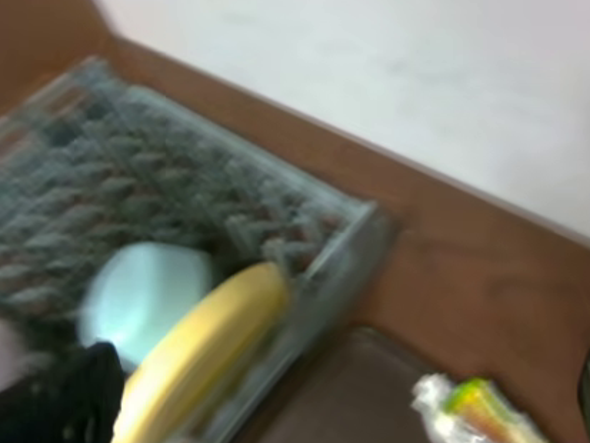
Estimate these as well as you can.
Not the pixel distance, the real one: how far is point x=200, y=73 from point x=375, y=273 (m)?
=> 0.480 m
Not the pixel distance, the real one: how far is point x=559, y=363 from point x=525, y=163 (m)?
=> 0.201 m
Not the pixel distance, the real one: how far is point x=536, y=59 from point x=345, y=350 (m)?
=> 0.325 m
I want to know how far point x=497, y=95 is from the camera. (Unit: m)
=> 0.423 m
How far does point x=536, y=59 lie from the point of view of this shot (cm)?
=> 36.9 cm
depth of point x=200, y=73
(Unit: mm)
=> 793 mm
